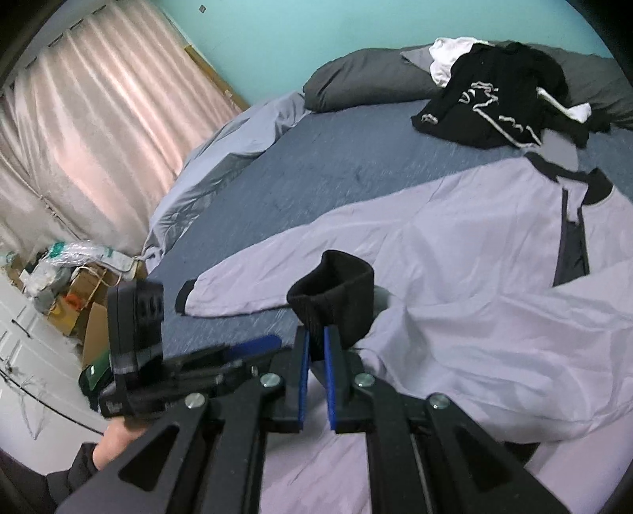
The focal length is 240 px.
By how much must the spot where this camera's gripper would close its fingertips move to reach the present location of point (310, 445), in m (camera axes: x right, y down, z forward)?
(-0.007, 0.132, 0.064)

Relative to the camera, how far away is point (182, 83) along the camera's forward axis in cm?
118.5

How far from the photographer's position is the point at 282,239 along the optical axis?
1.426ft

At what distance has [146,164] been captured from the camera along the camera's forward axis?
3.927ft

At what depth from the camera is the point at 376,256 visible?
0.30 meters

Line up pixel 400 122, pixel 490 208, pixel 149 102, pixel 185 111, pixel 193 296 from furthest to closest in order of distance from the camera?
pixel 185 111, pixel 149 102, pixel 400 122, pixel 193 296, pixel 490 208

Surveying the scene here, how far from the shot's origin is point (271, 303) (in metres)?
0.37

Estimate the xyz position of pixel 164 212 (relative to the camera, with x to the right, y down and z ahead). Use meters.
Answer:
(-0.605, -0.238, 0.815)

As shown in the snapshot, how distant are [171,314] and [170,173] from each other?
1.28 m

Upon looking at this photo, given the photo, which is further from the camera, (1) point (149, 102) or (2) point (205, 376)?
(1) point (149, 102)

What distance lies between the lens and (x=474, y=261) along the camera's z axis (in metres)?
0.23

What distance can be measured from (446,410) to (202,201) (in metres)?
1.02

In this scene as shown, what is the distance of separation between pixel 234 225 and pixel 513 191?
2.080 ft

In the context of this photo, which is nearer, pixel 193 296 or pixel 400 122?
pixel 193 296

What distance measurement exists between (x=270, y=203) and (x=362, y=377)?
1.936 ft

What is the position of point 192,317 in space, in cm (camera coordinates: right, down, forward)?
(-26.5, 9.8, 47.0)

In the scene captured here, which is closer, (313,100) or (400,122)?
(400,122)

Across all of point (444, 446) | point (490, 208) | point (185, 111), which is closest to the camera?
point (444, 446)

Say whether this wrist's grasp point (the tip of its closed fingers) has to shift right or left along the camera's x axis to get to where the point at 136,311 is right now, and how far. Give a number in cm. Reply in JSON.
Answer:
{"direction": "left", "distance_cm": 13.0}

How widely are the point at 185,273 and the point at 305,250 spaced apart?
416 mm

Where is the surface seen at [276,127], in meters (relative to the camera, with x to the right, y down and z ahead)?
(-0.190, -0.696, 1.014)

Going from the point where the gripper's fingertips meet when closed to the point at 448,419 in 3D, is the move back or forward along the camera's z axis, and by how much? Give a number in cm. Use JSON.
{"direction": "back", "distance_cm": 7.2}

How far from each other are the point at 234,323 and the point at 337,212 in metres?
0.26

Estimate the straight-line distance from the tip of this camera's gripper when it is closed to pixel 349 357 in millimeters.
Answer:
33

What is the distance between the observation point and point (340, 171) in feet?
1.78

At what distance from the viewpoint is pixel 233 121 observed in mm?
1280

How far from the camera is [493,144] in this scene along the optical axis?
0.34 m
